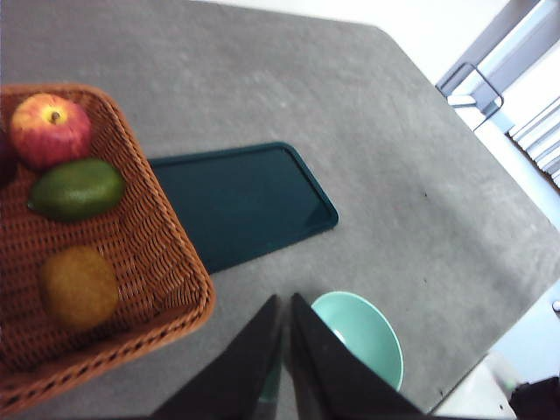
Viewing the camera frame through a mirror by mistake, on which side of the gripper would the golden fruit seem to be, left or right? Format: JSON
Answer:
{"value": "right"}
If the gripper must move away from the golden fruit, should it shift right or left in this view? Format: JSON
Answer:
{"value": "right"}
